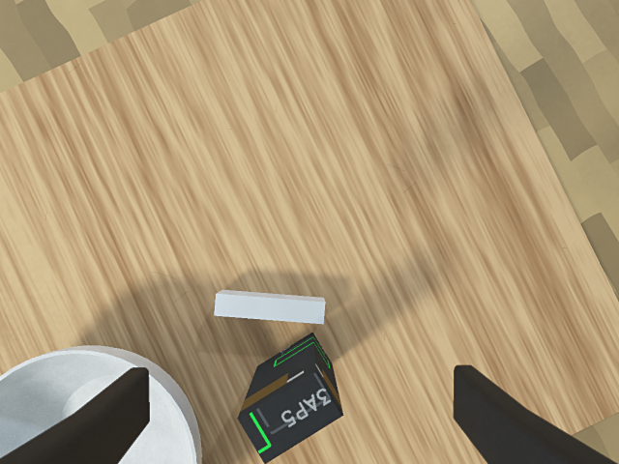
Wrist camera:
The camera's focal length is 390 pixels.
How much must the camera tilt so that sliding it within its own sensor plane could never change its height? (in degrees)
2°
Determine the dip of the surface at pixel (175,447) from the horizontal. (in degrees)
34°
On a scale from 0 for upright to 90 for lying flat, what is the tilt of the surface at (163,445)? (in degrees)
90°
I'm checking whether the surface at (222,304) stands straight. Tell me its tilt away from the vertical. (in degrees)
90°
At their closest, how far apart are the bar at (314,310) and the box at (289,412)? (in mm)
10 mm
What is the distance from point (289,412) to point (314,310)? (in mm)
70 mm
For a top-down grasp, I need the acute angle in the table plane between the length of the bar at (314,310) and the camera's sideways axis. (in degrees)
5°
